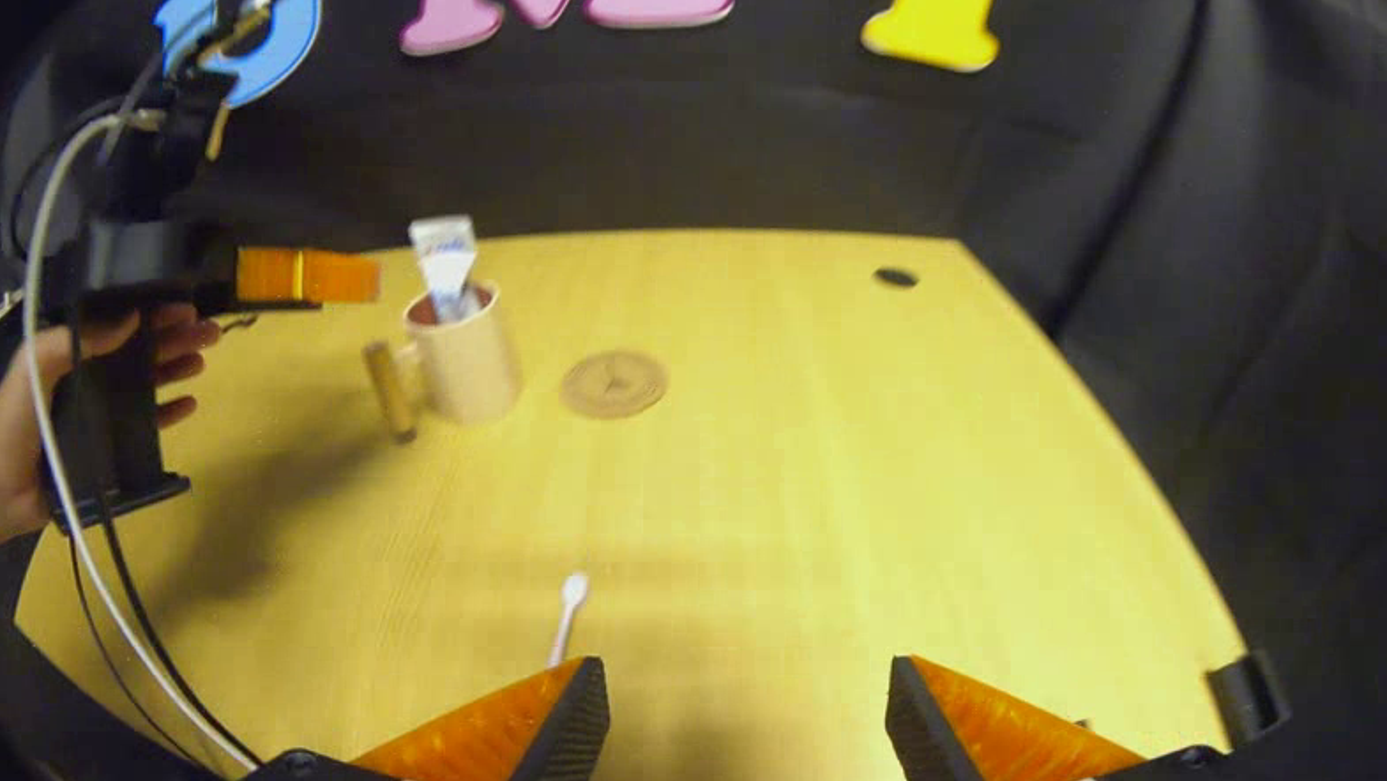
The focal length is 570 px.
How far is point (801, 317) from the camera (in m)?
0.544
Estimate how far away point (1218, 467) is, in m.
0.597
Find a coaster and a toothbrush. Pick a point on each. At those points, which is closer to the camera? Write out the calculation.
Coaster: at (613, 382), depth ≈ 46.6 cm
Toothbrush: at (569, 606), depth ≈ 30.6 cm
Compare the depths: 30.6 < 46.6
Closer: toothbrush
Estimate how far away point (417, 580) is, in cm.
31.0
